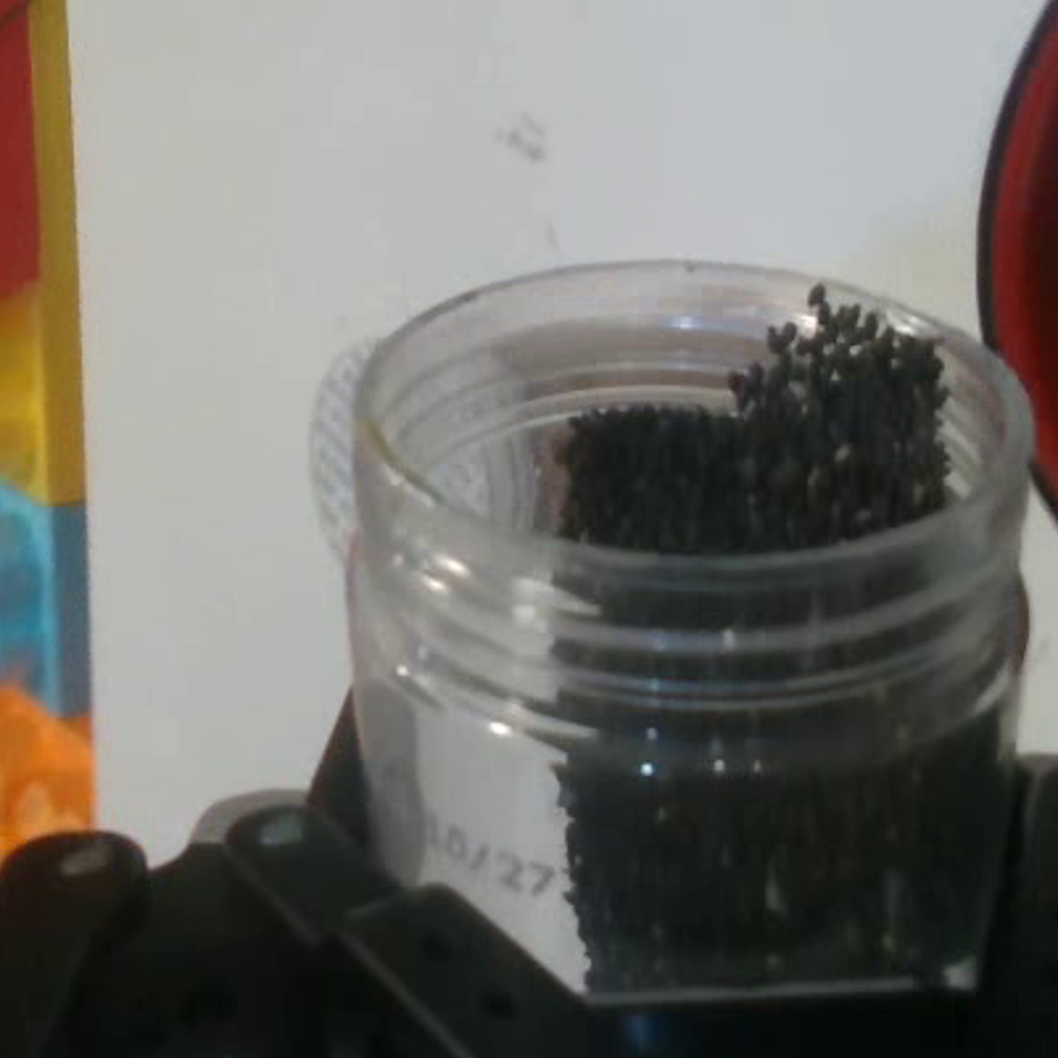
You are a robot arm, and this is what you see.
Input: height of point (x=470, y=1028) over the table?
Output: 10.6 in
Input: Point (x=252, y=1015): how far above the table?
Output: 10.5 in
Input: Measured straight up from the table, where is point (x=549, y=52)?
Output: 0.0 in
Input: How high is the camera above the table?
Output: 12.9 in
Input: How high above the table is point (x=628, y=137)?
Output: 0.0 in
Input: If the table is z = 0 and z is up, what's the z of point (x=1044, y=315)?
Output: 2.1 in
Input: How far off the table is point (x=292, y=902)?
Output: 10.5 in
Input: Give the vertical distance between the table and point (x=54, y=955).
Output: 11.2 in
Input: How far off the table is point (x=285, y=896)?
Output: 10.5 in
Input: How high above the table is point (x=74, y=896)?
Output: 11.0 in
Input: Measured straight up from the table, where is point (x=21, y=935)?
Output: 11.2 in
